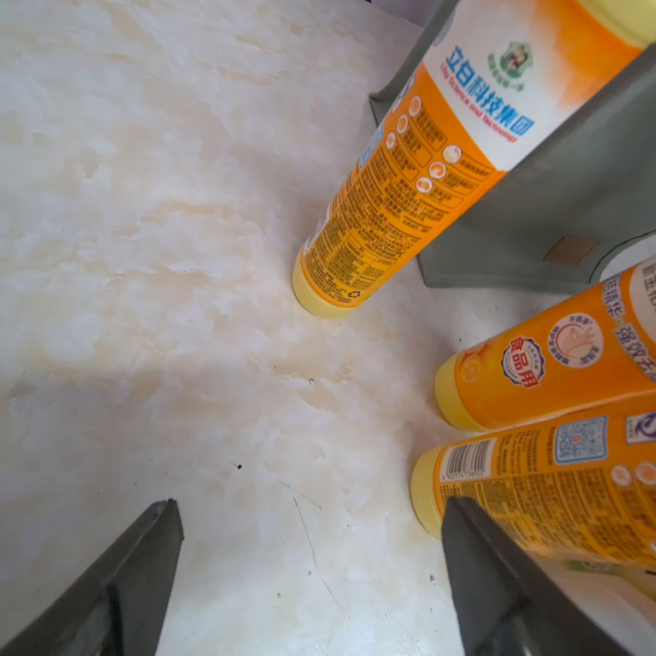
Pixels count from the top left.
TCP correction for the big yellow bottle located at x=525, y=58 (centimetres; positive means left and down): (-6, -10)
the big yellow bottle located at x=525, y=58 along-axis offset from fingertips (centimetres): 7
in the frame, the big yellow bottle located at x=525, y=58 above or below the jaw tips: above
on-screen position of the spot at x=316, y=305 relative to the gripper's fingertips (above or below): above
